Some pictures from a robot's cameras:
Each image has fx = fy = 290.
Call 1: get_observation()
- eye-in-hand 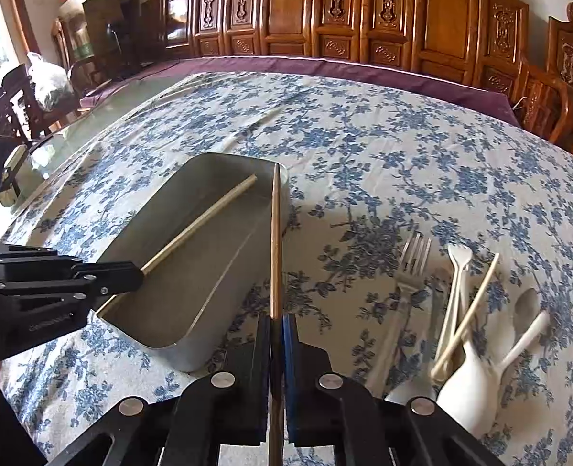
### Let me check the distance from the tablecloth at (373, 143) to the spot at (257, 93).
29.6cm

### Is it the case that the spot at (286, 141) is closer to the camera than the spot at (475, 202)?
No

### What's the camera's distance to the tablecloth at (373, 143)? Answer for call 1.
40.5cm

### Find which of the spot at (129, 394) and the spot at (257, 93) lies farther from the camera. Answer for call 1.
The spot at (257, 93)

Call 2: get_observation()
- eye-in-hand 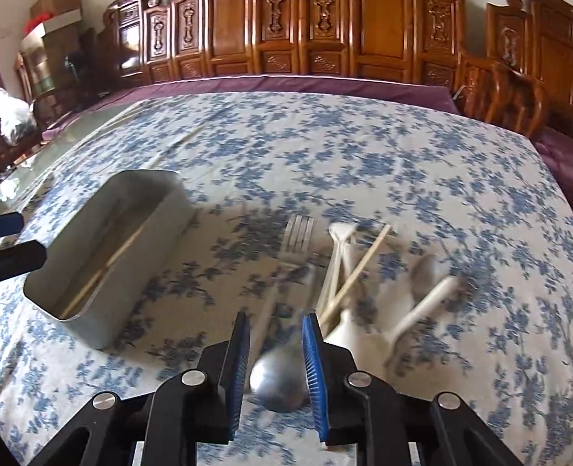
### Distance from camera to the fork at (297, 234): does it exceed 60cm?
No

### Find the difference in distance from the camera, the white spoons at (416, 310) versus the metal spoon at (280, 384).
4.0cm

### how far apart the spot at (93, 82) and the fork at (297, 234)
196.9cm

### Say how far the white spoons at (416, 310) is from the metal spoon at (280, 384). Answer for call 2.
13.0cm

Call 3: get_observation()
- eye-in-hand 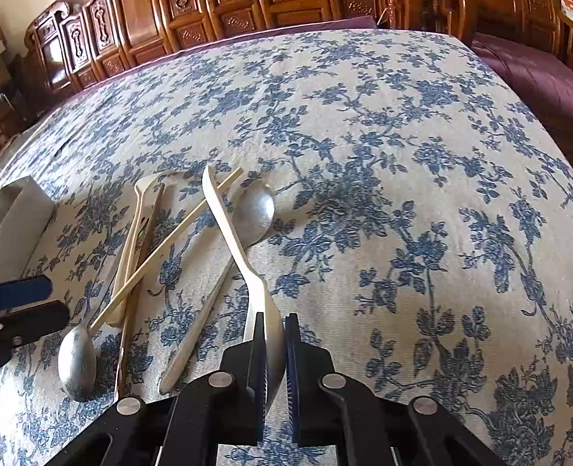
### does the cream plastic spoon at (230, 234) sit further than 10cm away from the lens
Yes

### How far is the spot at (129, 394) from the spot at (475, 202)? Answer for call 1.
42.2cm

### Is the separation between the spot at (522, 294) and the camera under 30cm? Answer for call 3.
Yes

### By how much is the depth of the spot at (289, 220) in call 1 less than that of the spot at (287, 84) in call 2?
72.7cm

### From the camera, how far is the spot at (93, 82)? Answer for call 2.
143.7cm

